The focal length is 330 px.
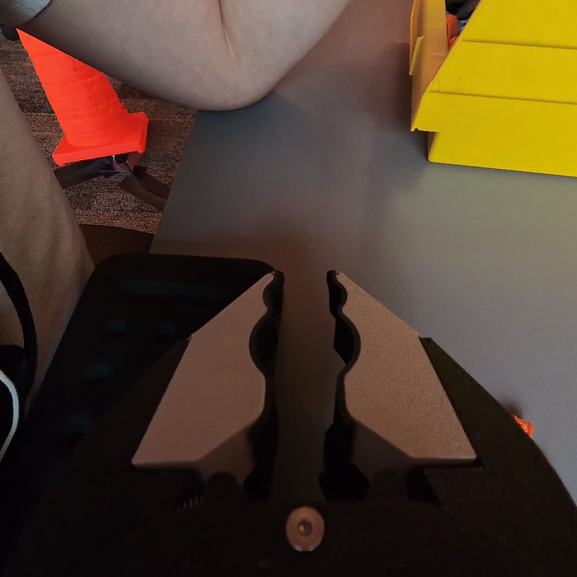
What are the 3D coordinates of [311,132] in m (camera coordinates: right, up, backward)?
(0.018, 0.113, -0.244)

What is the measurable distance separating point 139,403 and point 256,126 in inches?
8.95

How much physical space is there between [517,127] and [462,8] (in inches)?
6.41

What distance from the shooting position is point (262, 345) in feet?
0.333

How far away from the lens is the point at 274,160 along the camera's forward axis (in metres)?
0.232

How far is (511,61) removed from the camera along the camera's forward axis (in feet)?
0.510

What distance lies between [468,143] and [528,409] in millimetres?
159

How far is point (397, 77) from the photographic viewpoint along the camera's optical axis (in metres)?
0.272

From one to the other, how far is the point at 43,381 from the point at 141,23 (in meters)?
0.194

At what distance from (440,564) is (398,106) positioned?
28.5cm

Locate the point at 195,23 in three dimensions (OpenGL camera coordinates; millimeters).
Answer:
(-53, 155, -203)

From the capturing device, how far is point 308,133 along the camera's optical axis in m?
0.244

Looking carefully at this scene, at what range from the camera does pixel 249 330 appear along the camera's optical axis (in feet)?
0.321

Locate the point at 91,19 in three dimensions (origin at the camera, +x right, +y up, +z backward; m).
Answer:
(-0.103, 0.142, -0.187)

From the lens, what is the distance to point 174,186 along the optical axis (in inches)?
8.86

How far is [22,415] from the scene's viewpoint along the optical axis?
13.9 cm

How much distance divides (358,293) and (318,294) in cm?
6.5

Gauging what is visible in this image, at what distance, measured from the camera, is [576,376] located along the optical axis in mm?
147
